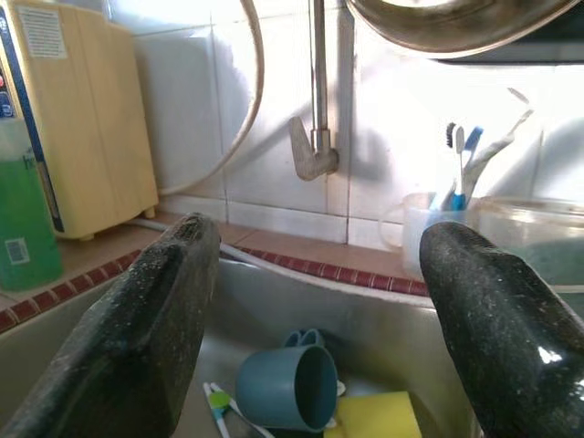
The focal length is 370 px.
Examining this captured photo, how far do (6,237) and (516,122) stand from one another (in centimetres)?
47.5

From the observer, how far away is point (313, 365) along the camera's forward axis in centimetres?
39.5

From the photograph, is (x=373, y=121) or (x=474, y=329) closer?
(x=474, y=329)

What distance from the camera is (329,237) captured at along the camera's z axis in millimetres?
486

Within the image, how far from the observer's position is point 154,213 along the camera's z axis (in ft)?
1.931

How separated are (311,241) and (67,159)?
0.314 meters

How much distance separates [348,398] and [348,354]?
0.146 feet

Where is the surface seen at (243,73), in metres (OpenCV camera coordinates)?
(-0.065, -0.183, 0.479)

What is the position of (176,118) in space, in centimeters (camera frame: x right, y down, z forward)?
(-17.4, -14.3, 54.7)

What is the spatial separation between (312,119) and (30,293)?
0.353 meters

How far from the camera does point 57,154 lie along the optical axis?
42.0 centimetres

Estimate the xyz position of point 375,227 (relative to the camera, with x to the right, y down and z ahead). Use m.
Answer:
(0.101, 0.017, 0.455)

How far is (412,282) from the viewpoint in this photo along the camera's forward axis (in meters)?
0.377

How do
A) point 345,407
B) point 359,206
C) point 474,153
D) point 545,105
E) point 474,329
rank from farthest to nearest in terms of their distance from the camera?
point 359,206 > point 345,407 > point 545,105 > point 474,153 > point 474,329

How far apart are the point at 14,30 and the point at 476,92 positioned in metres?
0.476

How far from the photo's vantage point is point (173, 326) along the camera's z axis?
6.6cm

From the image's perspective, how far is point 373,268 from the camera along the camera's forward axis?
414 millimetres

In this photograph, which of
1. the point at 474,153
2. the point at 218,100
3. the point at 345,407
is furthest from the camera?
the point at 218,100

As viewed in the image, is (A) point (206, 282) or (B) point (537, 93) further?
(B) point (537, 93)

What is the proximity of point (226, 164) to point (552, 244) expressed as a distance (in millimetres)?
398

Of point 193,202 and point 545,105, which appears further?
point 193,202

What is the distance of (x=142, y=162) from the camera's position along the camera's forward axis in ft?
1.775

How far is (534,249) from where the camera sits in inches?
11.01
